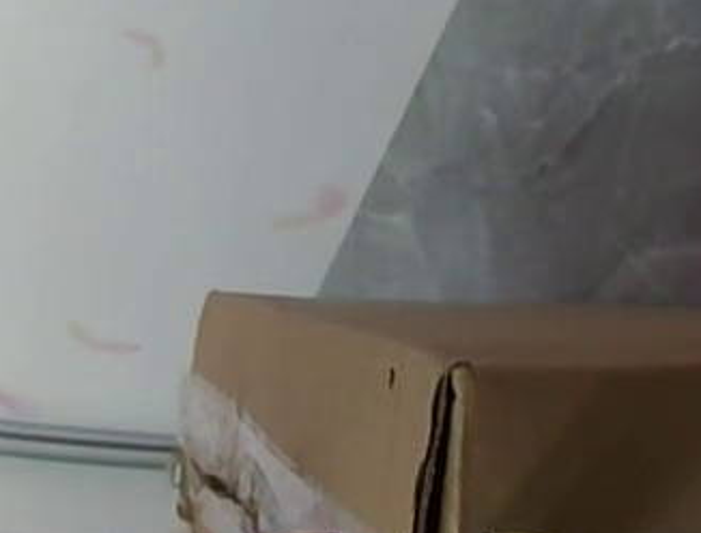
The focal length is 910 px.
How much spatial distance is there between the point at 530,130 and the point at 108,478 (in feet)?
2.228

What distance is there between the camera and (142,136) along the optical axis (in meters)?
0.630

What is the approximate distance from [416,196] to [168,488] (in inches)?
20.91

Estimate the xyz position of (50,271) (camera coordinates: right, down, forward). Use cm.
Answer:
(-25.3, 1.0, 73.8)

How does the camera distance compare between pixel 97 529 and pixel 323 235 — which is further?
pixel 97 529

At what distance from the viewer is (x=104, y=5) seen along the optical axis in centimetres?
53.6

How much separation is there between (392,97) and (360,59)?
0.143ft

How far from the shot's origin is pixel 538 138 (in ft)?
1.496

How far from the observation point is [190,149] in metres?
0.645

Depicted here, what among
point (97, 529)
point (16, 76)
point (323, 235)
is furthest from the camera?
point (97, 529)

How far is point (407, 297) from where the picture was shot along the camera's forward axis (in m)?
0.605

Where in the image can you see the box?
(678, 428)

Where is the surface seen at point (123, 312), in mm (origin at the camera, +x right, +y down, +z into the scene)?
(-201, 45, 792)

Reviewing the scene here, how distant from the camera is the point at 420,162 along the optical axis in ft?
1.974

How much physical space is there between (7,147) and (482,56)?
346 mm

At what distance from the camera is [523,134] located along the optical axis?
0.471m

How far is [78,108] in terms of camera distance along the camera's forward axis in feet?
1.973

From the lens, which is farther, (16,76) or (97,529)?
(97,529)
